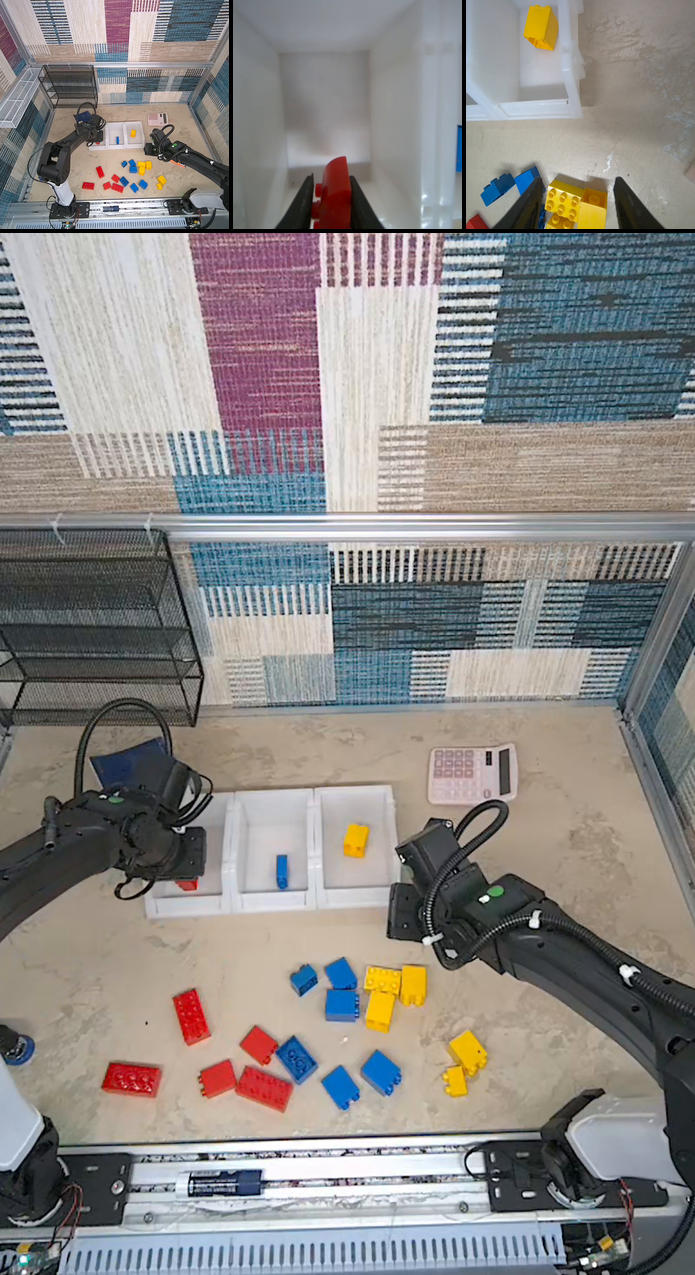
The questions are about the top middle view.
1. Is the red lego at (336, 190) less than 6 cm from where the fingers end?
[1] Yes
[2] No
[1]
